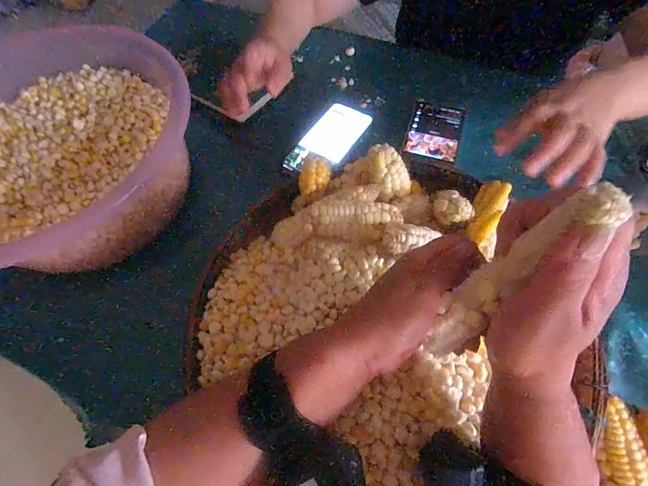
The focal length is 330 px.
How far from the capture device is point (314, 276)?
321mm

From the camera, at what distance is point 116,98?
431 millimetres

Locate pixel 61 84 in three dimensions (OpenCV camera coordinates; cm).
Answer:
(-35.5, -21.4, 45.1)

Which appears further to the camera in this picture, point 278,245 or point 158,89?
point 158,89

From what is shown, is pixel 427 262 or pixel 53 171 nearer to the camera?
pixel 427 262

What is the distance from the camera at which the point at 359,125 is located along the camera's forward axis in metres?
0.511

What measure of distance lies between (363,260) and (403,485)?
0.599ft

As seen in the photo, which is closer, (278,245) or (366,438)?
(366,438)

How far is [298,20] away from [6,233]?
0.543m

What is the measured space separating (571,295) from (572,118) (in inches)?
9.35

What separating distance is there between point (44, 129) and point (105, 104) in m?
0.081

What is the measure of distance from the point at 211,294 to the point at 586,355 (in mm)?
356

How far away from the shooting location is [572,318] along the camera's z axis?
0.157 m

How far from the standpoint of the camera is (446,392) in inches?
10.74

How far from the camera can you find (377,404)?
0.264 meters

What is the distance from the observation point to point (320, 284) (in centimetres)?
31.5

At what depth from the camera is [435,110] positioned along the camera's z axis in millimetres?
511

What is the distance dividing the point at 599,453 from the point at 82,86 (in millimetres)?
696

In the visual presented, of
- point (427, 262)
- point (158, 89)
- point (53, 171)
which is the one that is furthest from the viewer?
point (158, 89)

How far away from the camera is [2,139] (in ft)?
1.352

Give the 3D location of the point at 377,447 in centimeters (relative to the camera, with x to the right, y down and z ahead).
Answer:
(4.2, 16.0, 26.0)

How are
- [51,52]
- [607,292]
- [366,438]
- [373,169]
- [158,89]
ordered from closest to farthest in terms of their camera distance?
[607,292]
[366,438]
[373,169]
[158,89]
[51,52]

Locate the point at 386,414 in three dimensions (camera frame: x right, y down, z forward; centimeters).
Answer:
(4.9, 13.4, 26.1)
